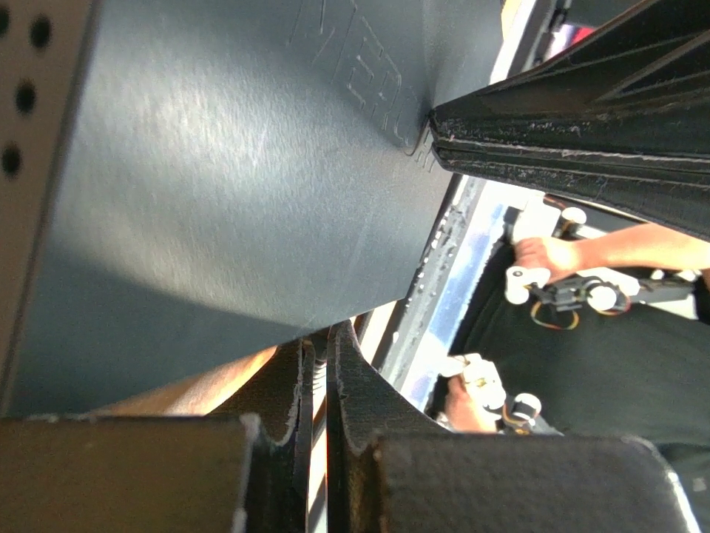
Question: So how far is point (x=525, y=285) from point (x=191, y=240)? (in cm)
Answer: 93.9

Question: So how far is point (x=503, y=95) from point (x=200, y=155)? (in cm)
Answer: 8.9

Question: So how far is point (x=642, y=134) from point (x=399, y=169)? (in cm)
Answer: 5.4

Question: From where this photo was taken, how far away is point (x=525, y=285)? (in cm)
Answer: 93.2

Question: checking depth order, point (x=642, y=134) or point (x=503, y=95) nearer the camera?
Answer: point (x=642, y=134)

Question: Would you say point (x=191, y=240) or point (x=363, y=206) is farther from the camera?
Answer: point (x=363, y=206)

